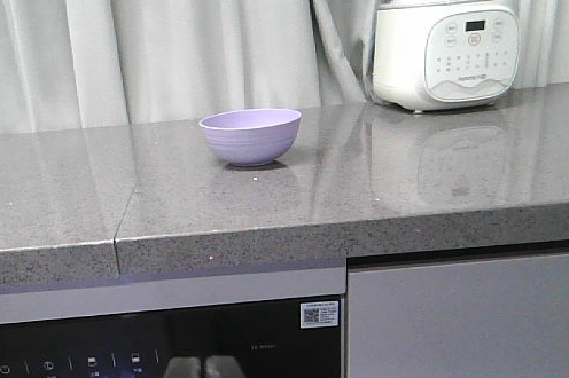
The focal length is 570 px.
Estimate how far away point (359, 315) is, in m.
0.597
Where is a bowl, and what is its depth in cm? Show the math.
Pixel: (249, 135)
Endpoints: (205, 138), (295, 138)
Size in pixels = 295 - 205 = 90 px
Actual size ~ 11.2 cm
Distance from the camera = focal length * actual size / size in pixels = 570 * 11.2 / 90 = 70.9 cm
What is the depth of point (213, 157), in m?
0.813
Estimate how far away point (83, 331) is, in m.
0.604
